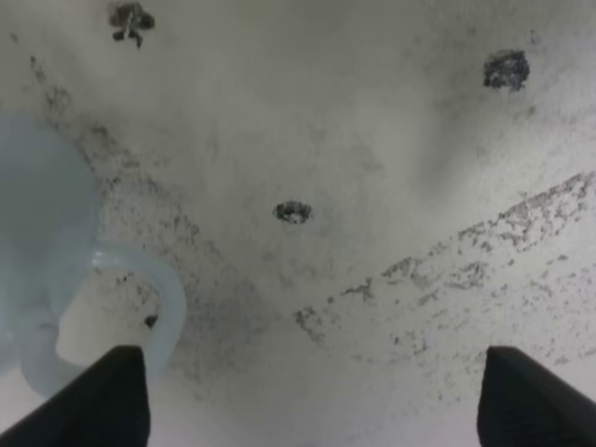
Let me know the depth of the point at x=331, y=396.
0.210 meters

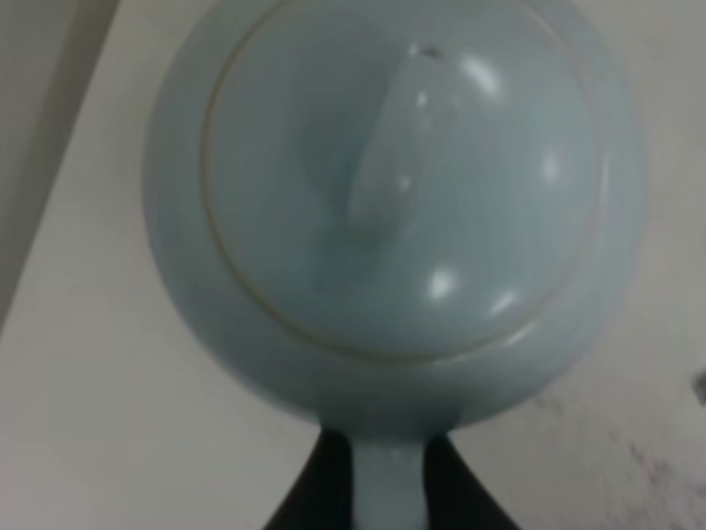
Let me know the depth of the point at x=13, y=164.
0.366 meters

